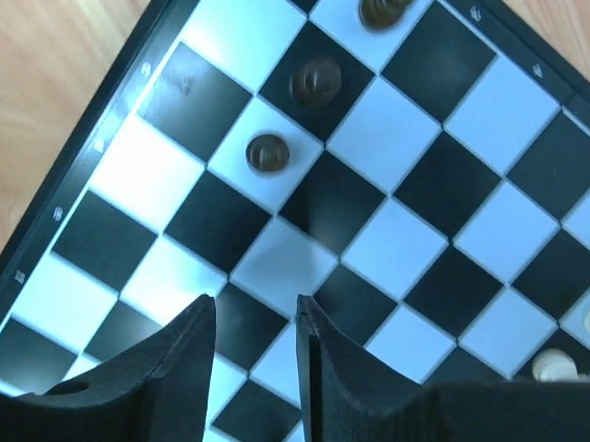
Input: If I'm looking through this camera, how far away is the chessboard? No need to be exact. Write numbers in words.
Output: Seventeen centimetres.
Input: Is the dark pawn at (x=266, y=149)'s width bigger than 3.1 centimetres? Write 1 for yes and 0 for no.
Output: 0
